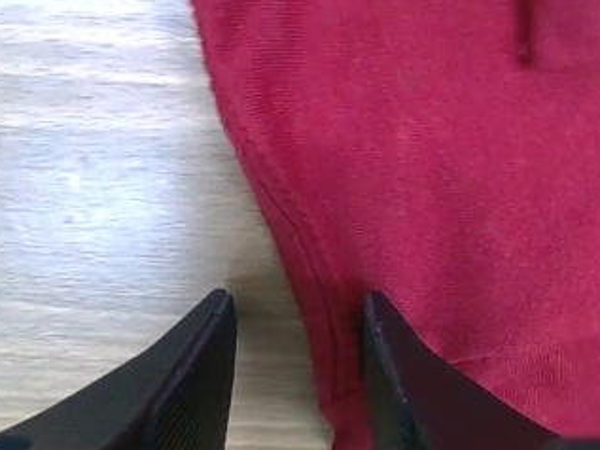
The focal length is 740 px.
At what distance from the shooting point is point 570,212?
143 millimetres

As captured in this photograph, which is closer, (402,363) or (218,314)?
(402,363)

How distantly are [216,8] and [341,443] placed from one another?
9.4 centimetres

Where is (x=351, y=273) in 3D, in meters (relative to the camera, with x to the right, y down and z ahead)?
(0.010, 0.010, 0.148)

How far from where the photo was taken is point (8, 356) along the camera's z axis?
0.159 m

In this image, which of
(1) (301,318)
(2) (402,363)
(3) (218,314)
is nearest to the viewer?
(2) (402,363)

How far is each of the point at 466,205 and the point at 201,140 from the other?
0.173 feet

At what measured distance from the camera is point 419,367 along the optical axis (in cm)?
10.2

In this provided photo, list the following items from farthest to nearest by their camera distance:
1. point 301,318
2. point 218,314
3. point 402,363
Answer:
point 301,318 → point 218,314 → point 402,363

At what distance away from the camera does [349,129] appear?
5.48 inches

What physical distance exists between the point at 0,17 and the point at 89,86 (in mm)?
20

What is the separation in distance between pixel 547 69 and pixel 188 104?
0.220 ft

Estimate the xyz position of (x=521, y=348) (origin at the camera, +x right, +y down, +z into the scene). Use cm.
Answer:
(4.6, 2.6, 15.3)

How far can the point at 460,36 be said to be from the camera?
0.439 ft

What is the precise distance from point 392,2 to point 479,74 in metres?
0.021

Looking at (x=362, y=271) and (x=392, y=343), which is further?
(x=362, y=271)

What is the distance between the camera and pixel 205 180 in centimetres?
14.5

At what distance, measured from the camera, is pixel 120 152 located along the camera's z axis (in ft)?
0.472

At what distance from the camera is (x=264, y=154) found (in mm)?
140

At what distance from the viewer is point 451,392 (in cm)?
9.3

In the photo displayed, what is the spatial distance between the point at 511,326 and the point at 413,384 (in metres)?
0.063

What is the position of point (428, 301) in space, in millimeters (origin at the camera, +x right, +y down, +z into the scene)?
(26, 15, 149)

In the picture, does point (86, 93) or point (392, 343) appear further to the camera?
point (86, 93)
